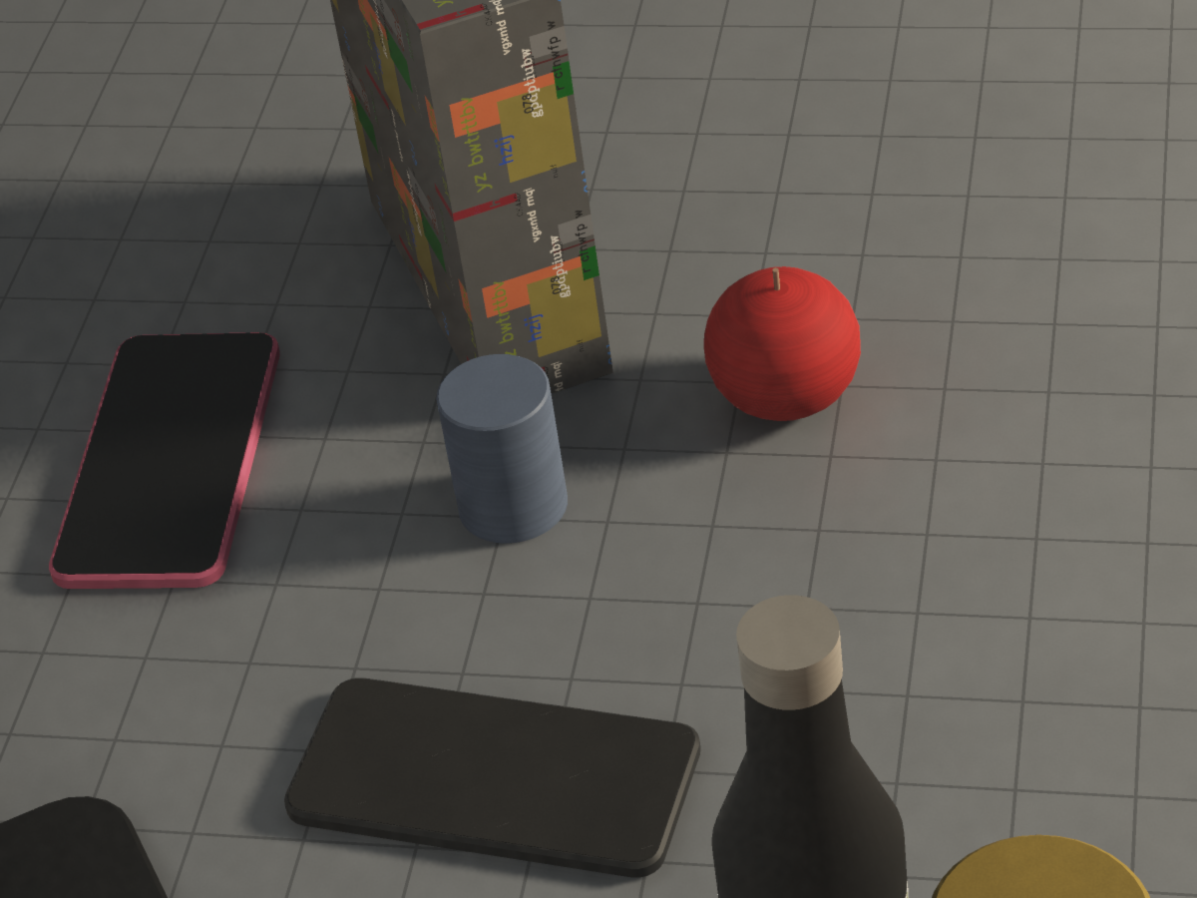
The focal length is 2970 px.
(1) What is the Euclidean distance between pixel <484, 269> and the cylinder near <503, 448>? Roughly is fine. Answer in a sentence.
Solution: My estimate is 9 centimetres.
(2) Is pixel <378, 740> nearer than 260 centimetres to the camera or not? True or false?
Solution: true
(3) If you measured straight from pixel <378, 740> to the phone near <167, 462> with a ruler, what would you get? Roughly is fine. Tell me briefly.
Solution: 20 centimetres or so.
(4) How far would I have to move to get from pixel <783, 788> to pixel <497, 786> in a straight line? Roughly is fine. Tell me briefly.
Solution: Just about 26 centimetres.
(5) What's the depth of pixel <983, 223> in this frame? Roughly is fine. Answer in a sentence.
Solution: The camera is 135 centimetres from pixel <983, 223>.
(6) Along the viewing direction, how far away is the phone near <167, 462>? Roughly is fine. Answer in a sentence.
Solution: That's 128 centimetres.
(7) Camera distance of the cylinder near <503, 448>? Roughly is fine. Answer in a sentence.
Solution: Its depth is about 120 centimetres.
